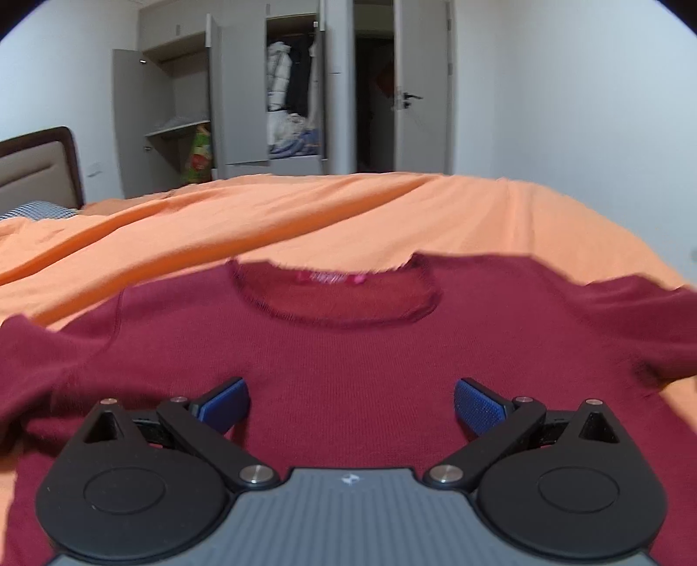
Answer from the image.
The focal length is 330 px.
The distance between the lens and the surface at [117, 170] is 210 centimeters.
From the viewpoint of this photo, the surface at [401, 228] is 42 centimeters away.
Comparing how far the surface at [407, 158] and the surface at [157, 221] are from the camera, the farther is the surface at [407, 158].
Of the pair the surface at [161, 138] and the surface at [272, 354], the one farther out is the surface at [161, 138].
